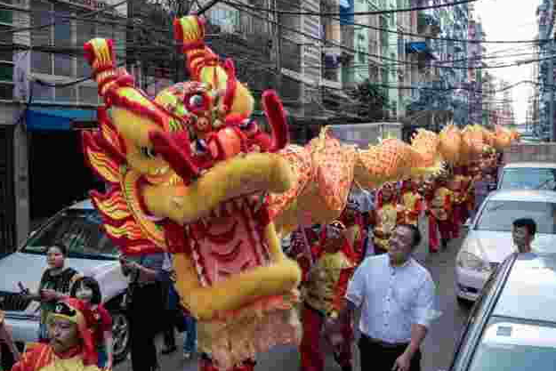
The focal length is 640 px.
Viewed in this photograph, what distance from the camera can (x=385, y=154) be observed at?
9060mm

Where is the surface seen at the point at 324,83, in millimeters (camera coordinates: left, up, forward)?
(-2050, 4559, 28205)

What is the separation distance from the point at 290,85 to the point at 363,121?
19.8 ft

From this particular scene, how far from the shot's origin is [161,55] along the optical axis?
11.5 m

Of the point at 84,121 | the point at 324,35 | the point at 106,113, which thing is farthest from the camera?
the point at 324,35

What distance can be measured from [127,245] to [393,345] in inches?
70.5

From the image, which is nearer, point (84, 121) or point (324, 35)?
point (84, 121)

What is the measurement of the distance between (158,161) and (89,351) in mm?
1149

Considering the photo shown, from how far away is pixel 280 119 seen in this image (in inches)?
147

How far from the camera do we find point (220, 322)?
12.3 ft

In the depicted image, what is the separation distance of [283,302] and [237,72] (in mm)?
12525

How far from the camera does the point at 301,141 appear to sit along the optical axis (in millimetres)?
26968

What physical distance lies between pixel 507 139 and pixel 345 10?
16676mm

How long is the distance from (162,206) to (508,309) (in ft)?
6.40

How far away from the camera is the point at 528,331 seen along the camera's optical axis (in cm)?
316

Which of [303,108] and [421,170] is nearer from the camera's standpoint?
[421,170]

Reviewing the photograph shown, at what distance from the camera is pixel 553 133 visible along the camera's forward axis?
192 ft

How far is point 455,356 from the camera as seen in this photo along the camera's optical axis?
314 centimetres

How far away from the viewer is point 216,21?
17.6 meters

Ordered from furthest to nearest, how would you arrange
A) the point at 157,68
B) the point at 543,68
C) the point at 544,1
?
the point at 544,1 > the point at 543,68 > the point at 157,68

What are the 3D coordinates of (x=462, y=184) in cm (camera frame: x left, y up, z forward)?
(-473, 3, 1658)

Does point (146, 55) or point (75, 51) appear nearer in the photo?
point (75, 51)

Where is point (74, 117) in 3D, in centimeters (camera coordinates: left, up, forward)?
(380, 126, 1170)
